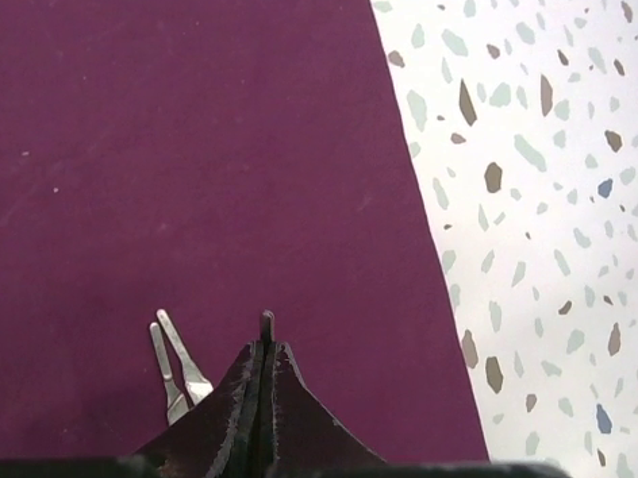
### Work out whether the point at (458,166) or the point at (337,453) is the more distant one.
the point at (458,166)

### Depth of the point at (96,392) from the viewer, in centimeters? Roughly is fine.
18 centimetres

### between the point at (122,278) and the point at (418,208) which is further from camera
the point at (418,208)

### Please tell me the depth of the point at (7,315) as seen from the camera. Answer in centimeters. Roughly is fine.
17 centimetres

### From where this photo was taken, how far away is the point at (243,95), in centimeters? Roughly is fine.
23 centimetres

### Estimate how far the point at (7,315) lies from the point at (96,392) in the physical scene. Answer in centimeters. Roughly is fine.
4 centimetres

